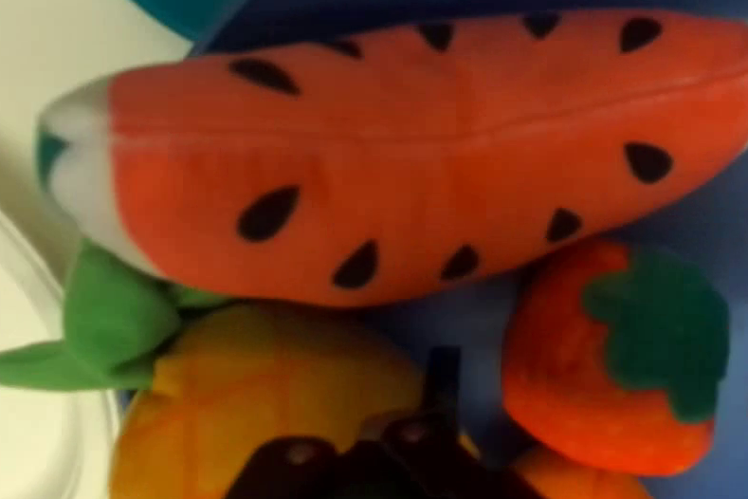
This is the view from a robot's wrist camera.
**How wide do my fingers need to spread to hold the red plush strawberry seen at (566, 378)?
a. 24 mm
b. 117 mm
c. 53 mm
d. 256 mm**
c

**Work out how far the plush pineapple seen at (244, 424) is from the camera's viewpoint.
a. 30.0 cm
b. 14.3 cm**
b

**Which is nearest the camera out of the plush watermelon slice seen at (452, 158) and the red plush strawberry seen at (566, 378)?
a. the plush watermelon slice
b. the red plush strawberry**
a

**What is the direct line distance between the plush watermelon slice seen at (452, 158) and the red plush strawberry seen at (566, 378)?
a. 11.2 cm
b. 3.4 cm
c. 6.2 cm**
c

